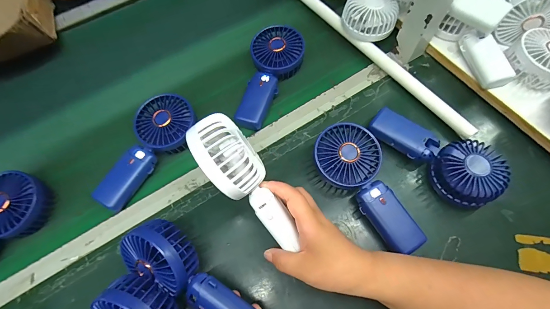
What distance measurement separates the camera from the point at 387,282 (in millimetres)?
281

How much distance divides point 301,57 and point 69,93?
44.8 centimetres

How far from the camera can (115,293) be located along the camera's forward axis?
282 mm

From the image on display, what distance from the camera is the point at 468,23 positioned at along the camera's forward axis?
42.9 centimetres

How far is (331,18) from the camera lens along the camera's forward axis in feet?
1.71

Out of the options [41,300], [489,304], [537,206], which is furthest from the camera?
[537,206]

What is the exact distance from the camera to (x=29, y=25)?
49.0 centimetres

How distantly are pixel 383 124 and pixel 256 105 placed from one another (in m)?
0.19

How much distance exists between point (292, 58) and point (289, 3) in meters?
0.17

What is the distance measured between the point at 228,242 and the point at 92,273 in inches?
6.84

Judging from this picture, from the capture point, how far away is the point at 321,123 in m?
0.44

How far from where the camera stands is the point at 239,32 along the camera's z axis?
556mm

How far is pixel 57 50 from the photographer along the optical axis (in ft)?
1.78

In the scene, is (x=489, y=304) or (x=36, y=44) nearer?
(x=489, y=304)

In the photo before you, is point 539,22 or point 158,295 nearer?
point 158,295

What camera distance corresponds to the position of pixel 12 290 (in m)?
0.36

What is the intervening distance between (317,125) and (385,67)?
0.15 m

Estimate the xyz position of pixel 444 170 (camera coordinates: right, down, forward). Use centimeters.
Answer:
(22.2, 2.2, 37.9)

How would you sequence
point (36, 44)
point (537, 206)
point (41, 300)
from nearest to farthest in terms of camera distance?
1. point (41, 300)
2. point (537, 206)
3. point (36, 44)

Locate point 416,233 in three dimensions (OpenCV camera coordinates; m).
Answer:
(0.172, 0.096, 0.353)

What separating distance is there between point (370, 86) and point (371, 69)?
45 millimetres

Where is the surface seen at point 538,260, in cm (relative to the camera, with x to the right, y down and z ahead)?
(33.0, 13.3, 36.1)

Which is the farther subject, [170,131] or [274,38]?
[274,38]
